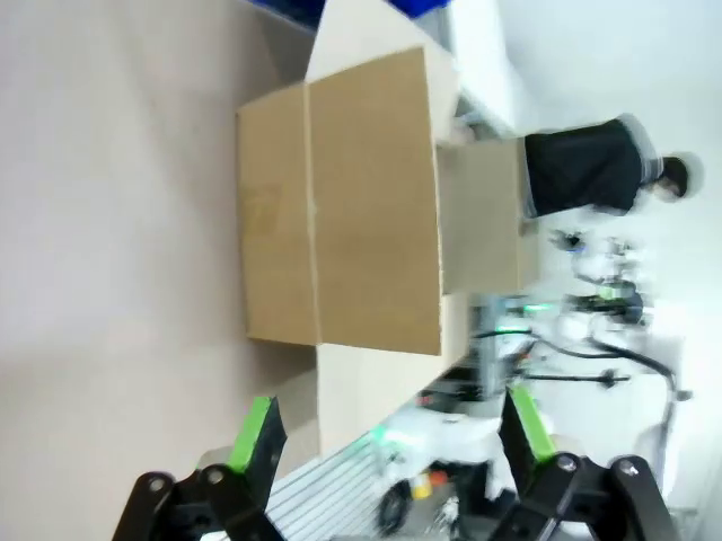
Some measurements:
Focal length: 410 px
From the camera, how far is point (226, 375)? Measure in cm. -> 40.3 centimeters
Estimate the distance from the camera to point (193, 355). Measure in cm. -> 37.0 centimeters
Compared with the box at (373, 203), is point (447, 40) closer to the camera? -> No
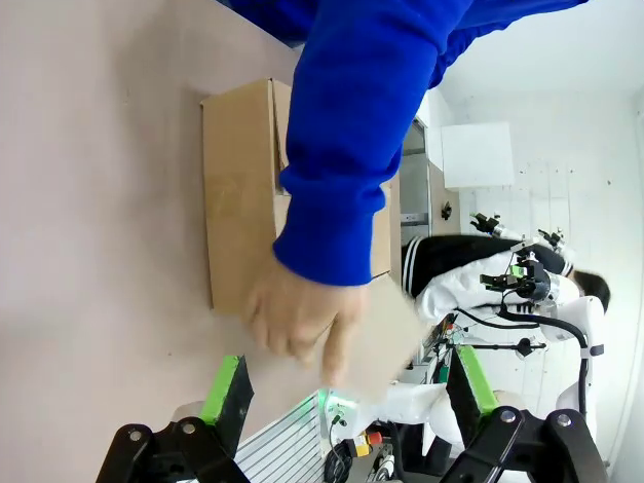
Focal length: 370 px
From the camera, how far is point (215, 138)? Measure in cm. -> 39.3 centimeters
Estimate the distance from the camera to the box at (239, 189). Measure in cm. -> 37.5 centimeters
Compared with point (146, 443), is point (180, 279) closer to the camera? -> No
